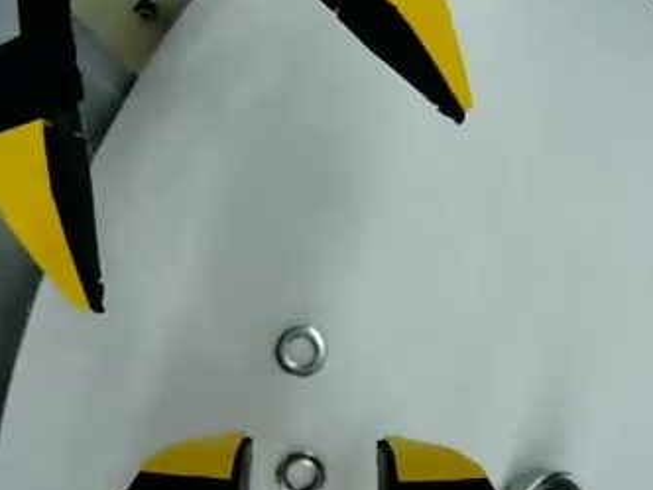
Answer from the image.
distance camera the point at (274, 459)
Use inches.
5.6 inches
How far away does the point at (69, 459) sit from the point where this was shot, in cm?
13.3 centimeters
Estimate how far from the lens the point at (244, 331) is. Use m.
0.153 meters
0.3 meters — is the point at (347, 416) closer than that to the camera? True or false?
true
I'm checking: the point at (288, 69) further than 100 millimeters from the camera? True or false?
true
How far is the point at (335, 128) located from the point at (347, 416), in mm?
119 millimeters
